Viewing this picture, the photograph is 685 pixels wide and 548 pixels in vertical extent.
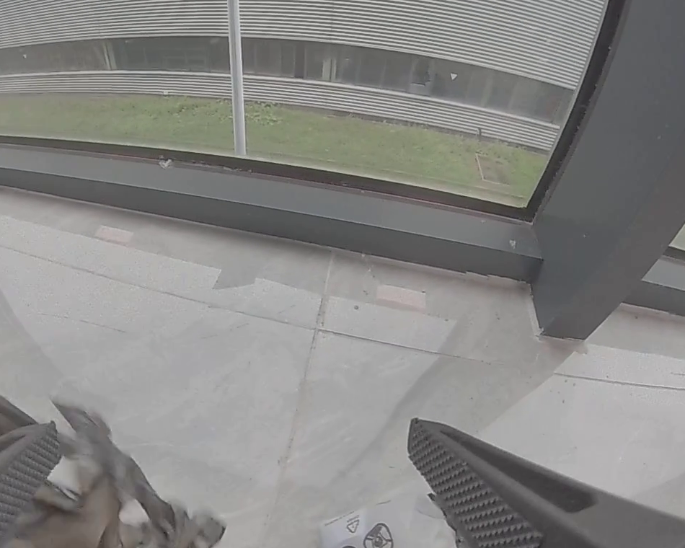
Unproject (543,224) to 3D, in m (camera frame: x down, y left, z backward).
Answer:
(-0.057, -0.258, -0.473)

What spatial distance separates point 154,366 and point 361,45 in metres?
0.408

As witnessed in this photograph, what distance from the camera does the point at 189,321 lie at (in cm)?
37.7

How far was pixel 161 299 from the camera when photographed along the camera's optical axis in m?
0.385

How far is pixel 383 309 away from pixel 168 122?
1.239ft

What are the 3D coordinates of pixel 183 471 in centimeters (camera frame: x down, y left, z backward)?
(17.5, 12.7, -28.6)

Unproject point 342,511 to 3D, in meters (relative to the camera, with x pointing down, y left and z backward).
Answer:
(0.198, -0.009, -0.296)

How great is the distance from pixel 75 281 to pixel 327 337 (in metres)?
0.306

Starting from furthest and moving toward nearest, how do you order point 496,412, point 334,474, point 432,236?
point 432,236 → point 496,412 → point 334,474

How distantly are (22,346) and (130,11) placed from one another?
42.5 centimetres

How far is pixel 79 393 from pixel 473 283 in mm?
467

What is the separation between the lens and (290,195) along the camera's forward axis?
47.0 centimetres

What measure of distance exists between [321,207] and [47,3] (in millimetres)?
471

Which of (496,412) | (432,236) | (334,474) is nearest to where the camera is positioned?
(334,474)

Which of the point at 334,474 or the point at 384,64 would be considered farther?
the point at 384,64

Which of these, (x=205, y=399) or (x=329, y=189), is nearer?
(x=205, y=399)

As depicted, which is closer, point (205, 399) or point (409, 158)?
point (205, 399)

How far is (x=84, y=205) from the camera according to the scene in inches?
17.90

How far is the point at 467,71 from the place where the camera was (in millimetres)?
392

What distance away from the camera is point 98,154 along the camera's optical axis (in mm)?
468

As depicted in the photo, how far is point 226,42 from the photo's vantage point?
0.379 metres

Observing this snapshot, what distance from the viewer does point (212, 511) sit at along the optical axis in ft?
0.893

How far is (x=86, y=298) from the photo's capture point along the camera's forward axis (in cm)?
36.1
